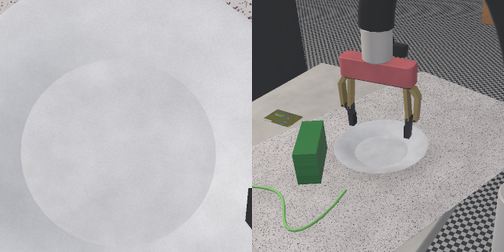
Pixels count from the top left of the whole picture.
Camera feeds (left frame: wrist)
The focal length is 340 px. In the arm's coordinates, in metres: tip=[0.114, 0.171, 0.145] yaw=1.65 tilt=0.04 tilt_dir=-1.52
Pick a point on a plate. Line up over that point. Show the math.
Plate: at (122, 136)
Going straight down, the gripper lands at: (116, 160)
Gap right in the picture ≈ 0.003 m
Gap up in the picture ≈ 0.014 m
Picture right, in the arm's axes = (cos(yaw), sin(yaw)) = (cos(1.65), sin(1.65)) = (-0.079, 0.997)
Picture up, in the arm's axes = (-sin(yaw), cos(yaw)) = (-0.997, -0.079)
Move = gap right * picture right + gap up * picture up = 0.003 * (-0.079, 0.997) + 0.014 * (-0.997, -0.079) = (-0.014, 0.002) m
Target = tip + move = (0.114, 0.171) + (-0.014, 0.002) = (0.100, 0.173) m
Distance to move = sqrt((-0.014)^2 + 0.002^2) = 0.014 m
Already lined up (within 0.02 m)? 0.014 < 0.02, so yes
